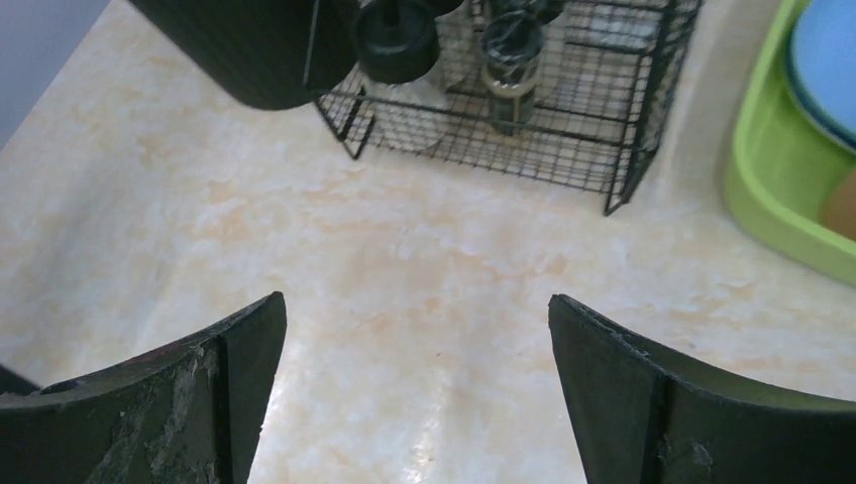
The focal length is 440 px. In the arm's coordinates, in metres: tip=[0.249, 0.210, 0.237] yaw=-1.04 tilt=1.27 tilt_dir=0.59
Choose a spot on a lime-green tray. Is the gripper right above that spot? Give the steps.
Lime-green tray: at (788, 166)
Where the gripper would land: (471, 375)
Error right in the picture ≈ 0.275 m
Error up in the picture ≈ 0.164 m
Picture right, in the arm's axes = (cos(yaw), sin(yaw)) = (cos(-1.04), sin(-1.04)) = (0.506, -0.862)
Picture up, in the arm's axes = (-sin(yaw), cos(yaw)) = (0.862, 0.506)
Move = error right × picture right + error up × picture up = 0.275 × (0.506, -0.862) + 0.164 × (0.862, 0.506) = (0.281, -0.154) m
New position = tip + move = (0.249, 0.210) + (0.281, -0.154) = (0.530, 0.056) m
Length of the move = √(0.281² + (-0.154)²) = 0.320 m
Lined up (within 0.02 m)? 0.320 ≥ 0.02, so no
